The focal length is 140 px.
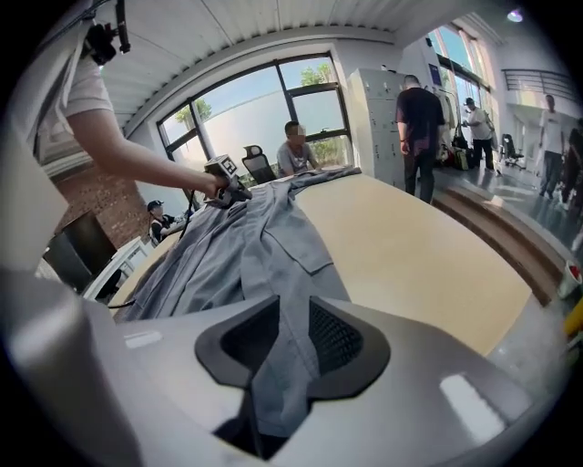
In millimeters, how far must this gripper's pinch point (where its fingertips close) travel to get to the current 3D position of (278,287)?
70

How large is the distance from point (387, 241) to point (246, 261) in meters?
0.231

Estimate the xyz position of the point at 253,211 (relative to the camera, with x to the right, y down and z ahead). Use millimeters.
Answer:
(-136, -61, 430)

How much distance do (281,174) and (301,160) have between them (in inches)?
11.22

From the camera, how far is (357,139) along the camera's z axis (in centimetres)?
182.7

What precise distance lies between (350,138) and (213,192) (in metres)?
2.553

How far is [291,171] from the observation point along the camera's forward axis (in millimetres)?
1395

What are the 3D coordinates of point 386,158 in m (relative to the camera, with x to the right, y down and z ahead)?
(1.275, -1.006, 1.592)

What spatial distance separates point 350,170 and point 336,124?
2.149 m

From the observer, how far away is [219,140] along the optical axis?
2.044 meters

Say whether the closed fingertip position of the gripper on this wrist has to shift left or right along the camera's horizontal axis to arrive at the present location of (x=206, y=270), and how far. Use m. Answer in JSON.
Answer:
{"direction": "left", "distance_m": 0.156}

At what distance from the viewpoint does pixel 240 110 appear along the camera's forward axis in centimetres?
180.7

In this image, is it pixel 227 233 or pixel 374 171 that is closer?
pixel 227 233

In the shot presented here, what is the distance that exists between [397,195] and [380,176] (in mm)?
1850

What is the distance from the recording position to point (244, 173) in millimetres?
2411

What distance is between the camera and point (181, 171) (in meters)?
0.284

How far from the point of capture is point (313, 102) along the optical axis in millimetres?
1777

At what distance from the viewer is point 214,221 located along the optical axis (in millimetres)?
451

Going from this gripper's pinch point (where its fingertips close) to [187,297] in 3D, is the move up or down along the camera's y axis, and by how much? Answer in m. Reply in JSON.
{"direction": "down", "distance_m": 0.058}

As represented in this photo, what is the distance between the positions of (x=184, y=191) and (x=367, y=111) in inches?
138.91

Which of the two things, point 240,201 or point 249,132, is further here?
point 249,132

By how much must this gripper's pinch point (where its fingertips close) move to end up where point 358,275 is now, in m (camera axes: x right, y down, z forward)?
(0.088, 0.007, 0.058)

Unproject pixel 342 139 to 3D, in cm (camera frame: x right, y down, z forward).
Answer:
(83.5, -164.1, 214.8)

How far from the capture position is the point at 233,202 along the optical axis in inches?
18.24

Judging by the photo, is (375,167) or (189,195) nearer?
(375,167)

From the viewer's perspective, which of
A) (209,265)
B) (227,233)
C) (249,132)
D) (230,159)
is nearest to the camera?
(209,265)

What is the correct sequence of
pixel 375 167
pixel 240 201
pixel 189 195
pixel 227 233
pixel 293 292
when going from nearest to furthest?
pixel 293 292 → pixel 227 233 → pixel 240 201 → pixel 375 167 → pixel 189 195
